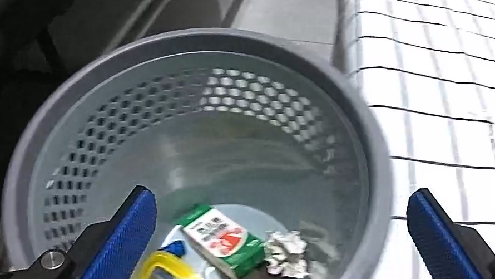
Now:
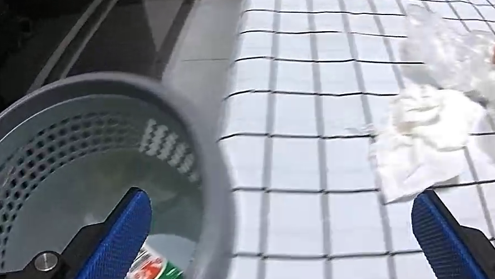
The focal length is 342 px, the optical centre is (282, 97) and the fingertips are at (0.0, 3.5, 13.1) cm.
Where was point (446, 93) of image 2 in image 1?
out of view
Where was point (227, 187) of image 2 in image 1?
[386, 152]
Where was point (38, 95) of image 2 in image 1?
[145, 44]
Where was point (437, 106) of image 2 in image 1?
out of view
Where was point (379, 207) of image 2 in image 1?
out of view
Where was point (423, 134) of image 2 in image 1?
out of view
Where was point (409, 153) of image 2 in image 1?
out of view
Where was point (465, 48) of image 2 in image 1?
out of view
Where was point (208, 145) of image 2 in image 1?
[364, 110]
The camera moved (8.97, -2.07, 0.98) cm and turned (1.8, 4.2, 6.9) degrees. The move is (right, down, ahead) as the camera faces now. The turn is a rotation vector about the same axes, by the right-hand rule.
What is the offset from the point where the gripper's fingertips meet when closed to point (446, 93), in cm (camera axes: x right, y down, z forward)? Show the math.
In image 1: out of view, so can't triangulate
Estimated depth ~ 26.1 cm
Right of the camera ~ 13.6 cm
Down from the camera ~ -0.3 cm
From the fingertips = (right, down, depth) - fingertips = (13.6, -0.3, 26.1) - (0.0, 3.5, 13.1) = (13.6, -3.8, 13.0) cm
If I closed now, would that point be between the fingertips? no
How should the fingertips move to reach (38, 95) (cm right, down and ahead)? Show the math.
In image 1: (145, 44)
Lens distortion: too large to triangulate
Estimated depth ~ 26.3 cm
Right of the camera ~ -23.1 cm
Down from the camera ~ -0.2 cm
From the fingertips = (right, down, depth) - fingertips = (-23.1, -0.2, 26.3) - (0.0, 3.5, 13.1) = (-23.1, -3.7, 13.2) cm
If I closed now, would that point be between the fingertips? no
